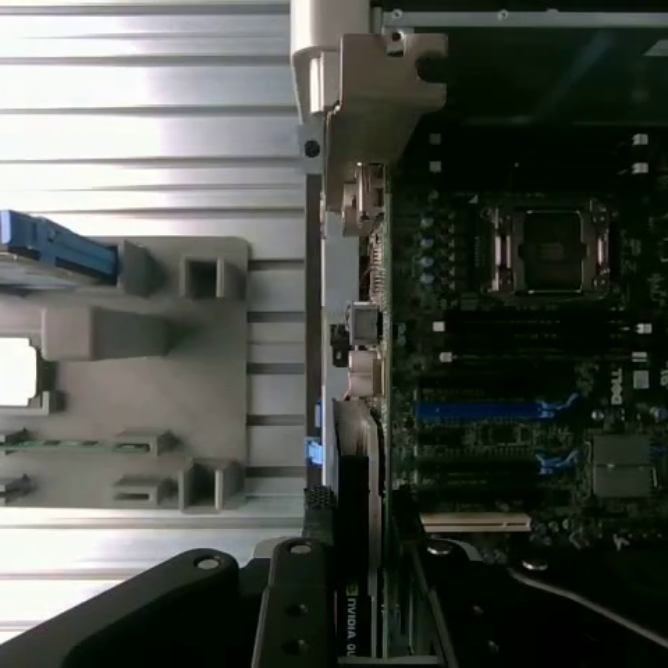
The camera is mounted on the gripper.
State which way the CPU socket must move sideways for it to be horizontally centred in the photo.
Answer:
left
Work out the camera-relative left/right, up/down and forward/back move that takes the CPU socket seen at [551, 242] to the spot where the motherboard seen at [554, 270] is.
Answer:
0.2 cm to the right, 2.0 cm down and 0.0 cm back
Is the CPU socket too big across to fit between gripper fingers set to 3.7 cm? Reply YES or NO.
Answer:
YES
